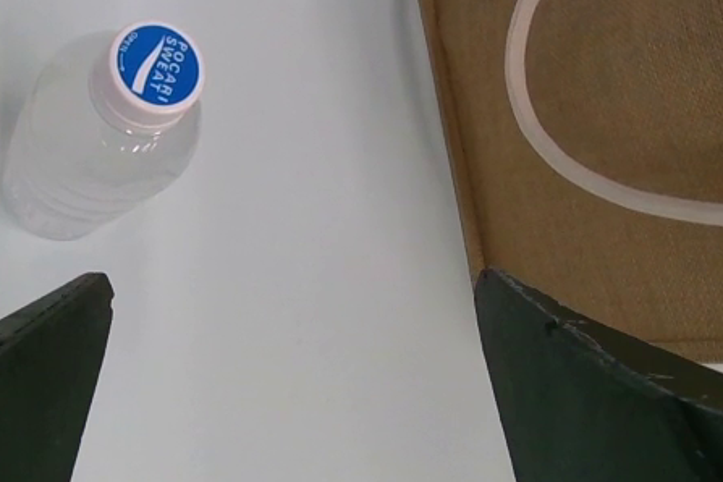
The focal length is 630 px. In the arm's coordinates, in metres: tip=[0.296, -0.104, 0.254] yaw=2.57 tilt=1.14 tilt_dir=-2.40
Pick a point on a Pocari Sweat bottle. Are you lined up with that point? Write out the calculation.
Pocari Sweat bottle: pixel (107, 130)
Spot straight below the gripper: (95, 314)
Gap right in the image ≈ -0.032 m
Gap up in the image ≈ 0.052 m
Image right, in the arm's axes = (cos(yaw), sin(yaw)) = (cos(2.57), sin(2.57)) = (-0.841, 0.541)
Image up, in the arm's axes = (-sin(yaw), cos(yaw)) = (-0.541, -0.841)
Move = gap right * image right + gap up * image up = -0.032 * (-0.841, 0.541) + 0.052 * (-0.541, -0.841) = (-0.001, -0.061) m
Target = tip + move = (0.296, -0.104) + (-0.001, -0.061) = (0.295, -0.165) m
Distance to move = sqrt((-0.001)^2 + (-0.061)^2) = 0.061 m
Lined up (within 0.02 m)? 0.061 >= 0.02, so no
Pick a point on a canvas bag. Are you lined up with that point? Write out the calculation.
Canvas bag: pixel (657, 67)
Spot straight below the gripper: (95, 314)
Gap right in the image ≈ 0.249 m
Gap up in the image ≈ 0.125 m
Image right, in the arm's axes = (cos(yaw), sin(yaw)) = (cos(2.57), sin(2.57)) = (-0.841, 0.541)
Image up, in the arm's axes = (-sin(yaw), cos(yaw)) = (-0.541, -0.841)
Move = gap right * image right + gap up * image up = 0.249 * (-0.841, 0.541) + 0.125 * (-0.541, -0.841) = (-0.277, 0.030) m
Target = tip + move = (0.296, -0.104) + (-0.277, 0.030) = (0.019, -0.074) m
Distance to move = sqrt((-0.277)^2 + 0.030^2) = 0.279 m
Lined up (within 0.02 m)? 0.279 >= 0.02, so no
